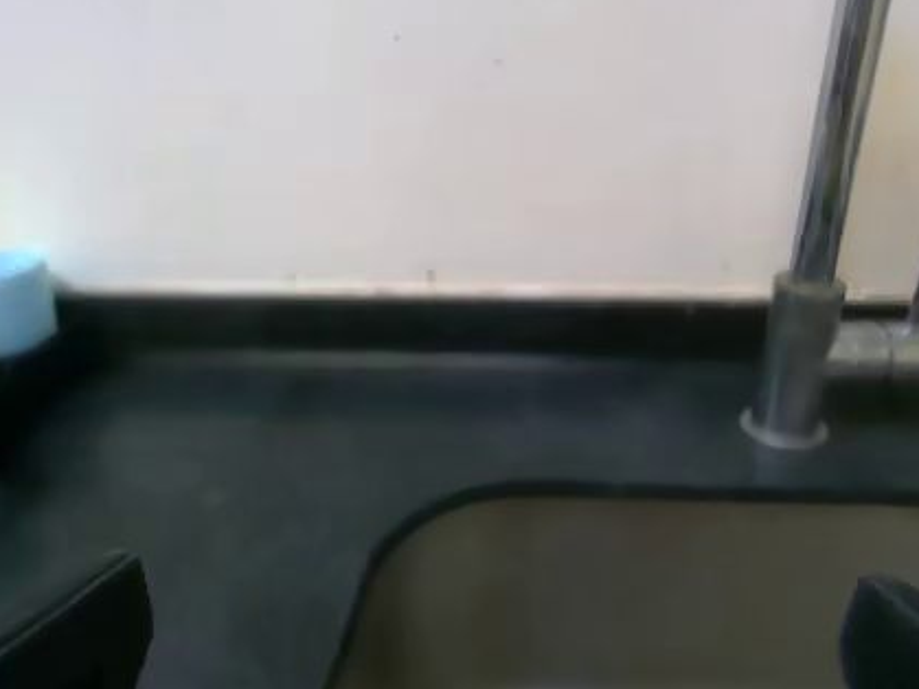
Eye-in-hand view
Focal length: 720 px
The left/right displacement of the steel faucet at column 825, row 196 relative to the tool tip is 15.5 cm right.
In the gripper's forward direction, the gap from the tips to the steel faucet at column 825, row 196 measures 28.0 cm.
